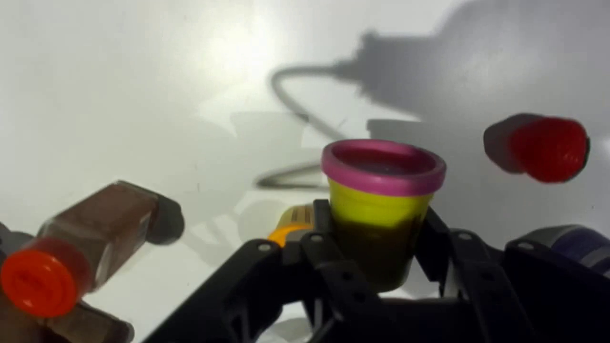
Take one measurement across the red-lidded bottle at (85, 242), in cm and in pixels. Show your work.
Real size ≈ 11.2 cm
Endpoints: (17, 306), (143, 189)
Size in the image = √((143 - 17)² + (306 - 189)²) = 172 px
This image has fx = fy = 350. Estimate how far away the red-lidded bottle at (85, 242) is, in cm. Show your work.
Depth = focal length · real size / size in the image = 350 · 11.2 / 172 = 22.8 cm
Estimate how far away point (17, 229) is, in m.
0.311
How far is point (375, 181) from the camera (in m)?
0.124
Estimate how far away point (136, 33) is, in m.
0.254
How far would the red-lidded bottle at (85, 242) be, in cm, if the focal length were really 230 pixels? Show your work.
Depth = focal length · real size / size in the image = 230 · 11.2 / 172 = 15.0 cm
